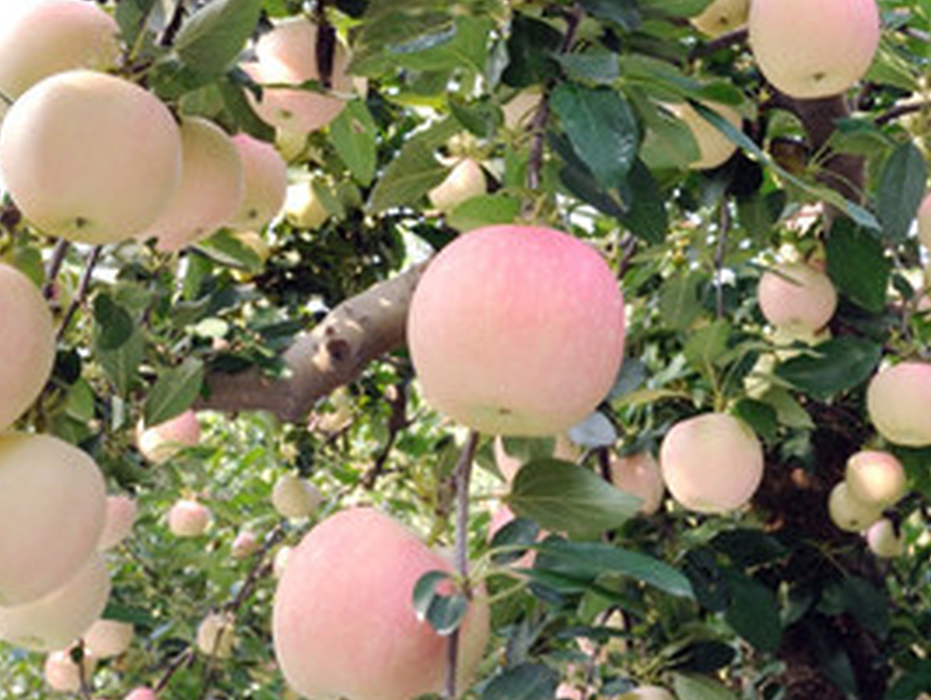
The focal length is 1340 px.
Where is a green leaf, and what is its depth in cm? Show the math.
Pixel: (568, 498)
Endpoints: (512, 484), (635, 512)
Apparent size = sqrt((635 - 512)**2 + (512 - 484)**2) = 126 px
Physical size ~ 5.1 cm
Distance from the camera = focal length * physical size / apparent size = 1340 * 5.1 / 126 = 54.2 cm
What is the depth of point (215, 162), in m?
0.602
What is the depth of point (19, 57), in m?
0.598
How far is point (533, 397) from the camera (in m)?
0.507
